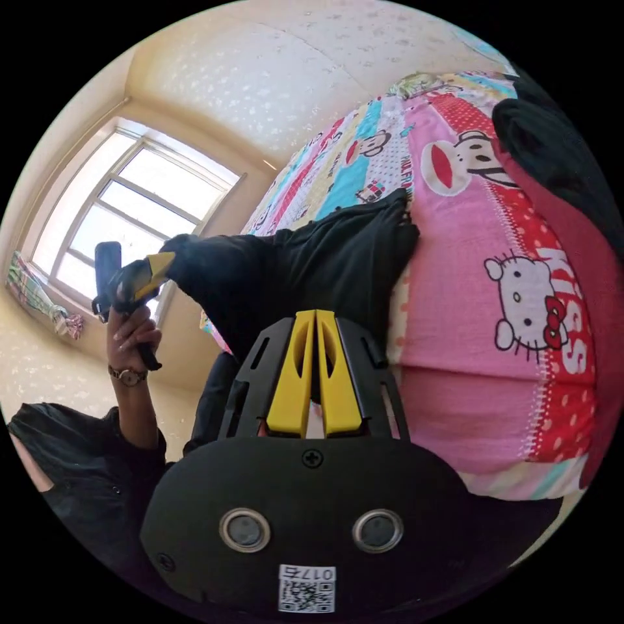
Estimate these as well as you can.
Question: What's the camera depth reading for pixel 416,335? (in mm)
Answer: 130 mm

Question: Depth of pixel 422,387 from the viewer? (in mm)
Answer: 113 mm

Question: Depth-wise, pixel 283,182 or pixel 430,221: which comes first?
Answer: pixel 430,221

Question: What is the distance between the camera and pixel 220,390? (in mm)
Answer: 424 mm

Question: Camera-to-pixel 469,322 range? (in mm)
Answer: 102 mm

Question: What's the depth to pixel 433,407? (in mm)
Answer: 102 mm

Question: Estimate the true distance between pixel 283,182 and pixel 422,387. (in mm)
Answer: 1273 mm

